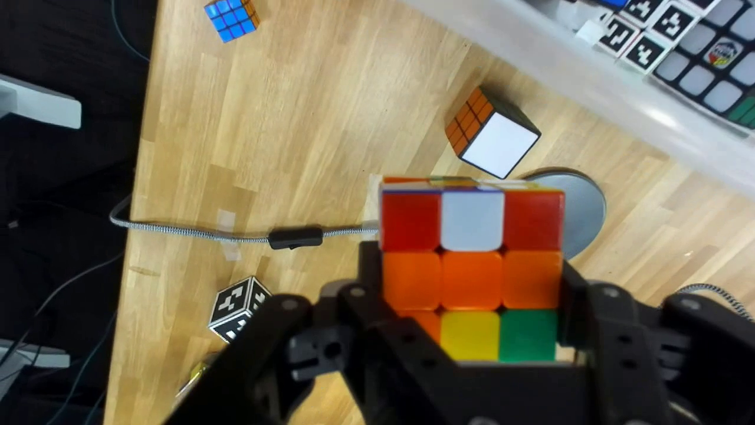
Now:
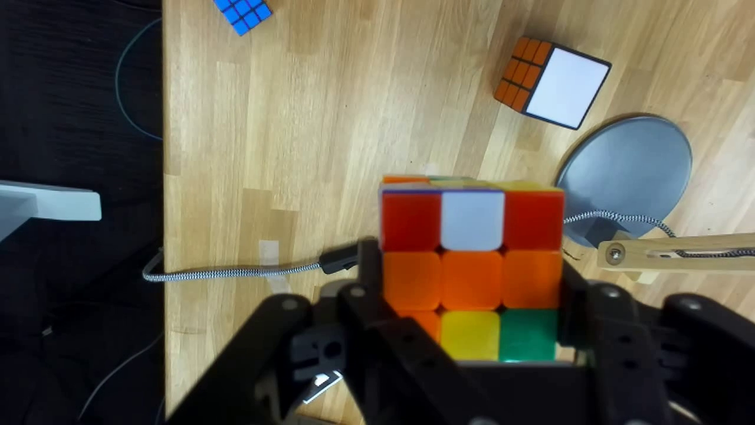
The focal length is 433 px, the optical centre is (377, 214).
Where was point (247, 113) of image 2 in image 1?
[223, 102]
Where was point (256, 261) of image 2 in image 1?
[213, 225]
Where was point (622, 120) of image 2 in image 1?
[552, 172]
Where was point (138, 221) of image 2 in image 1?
[117, 137]
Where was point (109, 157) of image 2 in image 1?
[96, 69]
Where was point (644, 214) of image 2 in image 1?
hidden
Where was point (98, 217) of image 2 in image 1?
[77, 126]
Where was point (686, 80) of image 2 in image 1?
[614, 150]
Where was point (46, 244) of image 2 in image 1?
[21, 140]
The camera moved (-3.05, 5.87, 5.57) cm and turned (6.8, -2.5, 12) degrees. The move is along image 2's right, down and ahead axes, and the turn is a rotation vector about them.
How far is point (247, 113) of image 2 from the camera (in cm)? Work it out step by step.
Same point in image 1: (223, 102)
Lens distortion: small
With the camera's turn undone = (223, 102) rotated by (-6.8, 2.5, -12) degrees = (233, 187)
Shift in y = 187 - 113 = 74 px
Pixels from centre = 187 - 214 = -27 px
Depth = (focal length × move down - pixels from centre × move ahead) / shift = (433 × 5.87 - (-27) × 5.57) / 74 = (2541.71 - (-150.39)) / 74 = 2692.1 / 74 = 36.4 cm
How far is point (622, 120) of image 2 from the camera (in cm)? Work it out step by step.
Same point in image 1: (552, 172)
Lens distortion: small
With the camera's turn undone = (552, 172) rotated by (-6.8, 2.5, -12) degrees = (565, 185)
Shift in y = 185 - 120 = 65 px
Pixels from centre = 185 - 214 = -29 px
Depth = (focal length × move down - pixels from centre × move ahead) / shift = (433 × 5.87 - (-29) × 5.57) / 65 = (2541.71 - (-161.53)) / 65 = 2703.24 / 65 = 41.6 cm
